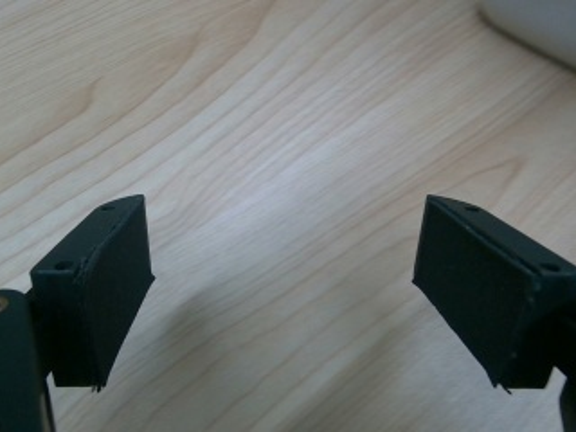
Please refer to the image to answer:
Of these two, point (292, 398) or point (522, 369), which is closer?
point (522, 369)

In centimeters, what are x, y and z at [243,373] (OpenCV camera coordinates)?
(-1.2, 4.2, 10.2)

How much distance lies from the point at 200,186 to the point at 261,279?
0.039 meters

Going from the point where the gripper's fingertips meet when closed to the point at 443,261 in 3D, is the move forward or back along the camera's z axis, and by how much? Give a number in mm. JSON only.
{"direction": "back", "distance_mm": 22}

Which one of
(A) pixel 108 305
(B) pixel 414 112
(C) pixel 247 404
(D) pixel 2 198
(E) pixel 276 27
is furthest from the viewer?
(E) pixel 276 27

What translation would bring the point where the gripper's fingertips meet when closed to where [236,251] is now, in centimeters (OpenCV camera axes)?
(-1.6, 0.4, 0.6)

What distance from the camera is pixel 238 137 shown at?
0.141 m

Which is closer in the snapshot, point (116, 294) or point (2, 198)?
point (116, 294)

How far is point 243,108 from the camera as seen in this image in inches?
5.84

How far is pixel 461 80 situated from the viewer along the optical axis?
16.0 centimetres

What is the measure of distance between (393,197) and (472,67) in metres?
0.074

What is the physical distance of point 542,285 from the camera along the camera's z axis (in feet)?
0.224

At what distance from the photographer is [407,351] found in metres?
0.108

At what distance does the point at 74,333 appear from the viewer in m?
0.065

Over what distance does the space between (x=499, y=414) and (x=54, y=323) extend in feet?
0.344

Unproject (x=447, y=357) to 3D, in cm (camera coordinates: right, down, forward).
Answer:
(4.2, 3.8, 10.8)

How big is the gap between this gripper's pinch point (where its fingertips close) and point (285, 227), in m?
0.011

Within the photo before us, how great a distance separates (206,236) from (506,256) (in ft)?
0.264

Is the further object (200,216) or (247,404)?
(200,216)

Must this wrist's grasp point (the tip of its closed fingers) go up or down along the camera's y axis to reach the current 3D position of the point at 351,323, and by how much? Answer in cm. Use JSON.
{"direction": "down", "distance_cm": 2.3}

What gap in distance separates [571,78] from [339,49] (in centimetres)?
9.1

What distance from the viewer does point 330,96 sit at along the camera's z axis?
0.502 ft

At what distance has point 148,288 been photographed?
4.41 inches

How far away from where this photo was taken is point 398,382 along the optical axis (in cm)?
10.4

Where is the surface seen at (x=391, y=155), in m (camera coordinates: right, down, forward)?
(0.036, -0.021, 0.140)

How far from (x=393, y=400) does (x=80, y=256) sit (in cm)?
8.3

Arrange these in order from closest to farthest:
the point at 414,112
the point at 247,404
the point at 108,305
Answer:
the point at 108,305 < the point at 247,404 < the point at 414,112
